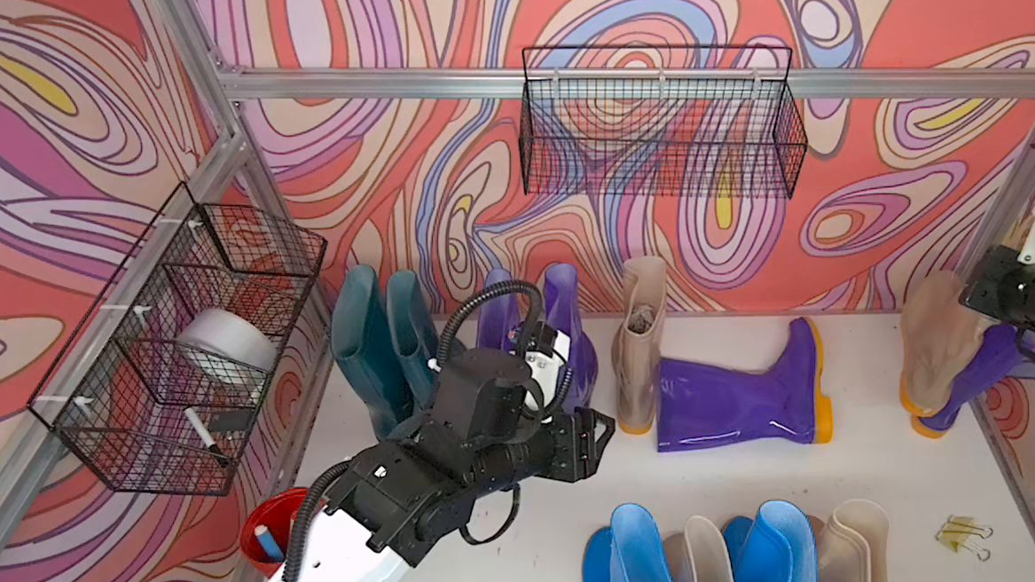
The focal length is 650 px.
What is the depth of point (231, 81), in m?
0.887
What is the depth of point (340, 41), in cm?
88.2
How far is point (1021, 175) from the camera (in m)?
1.018
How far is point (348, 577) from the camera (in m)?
0.432
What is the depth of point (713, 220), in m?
1.119
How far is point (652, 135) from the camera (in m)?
0.997
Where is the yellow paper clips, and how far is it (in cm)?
(959, 533), 93.1 cm
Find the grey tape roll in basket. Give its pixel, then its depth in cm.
(229, 334), 74.9 cm
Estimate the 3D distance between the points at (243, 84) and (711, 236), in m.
0.742
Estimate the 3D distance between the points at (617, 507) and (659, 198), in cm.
60.7
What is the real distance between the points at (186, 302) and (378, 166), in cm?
36.5
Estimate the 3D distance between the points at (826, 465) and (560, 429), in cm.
57.1
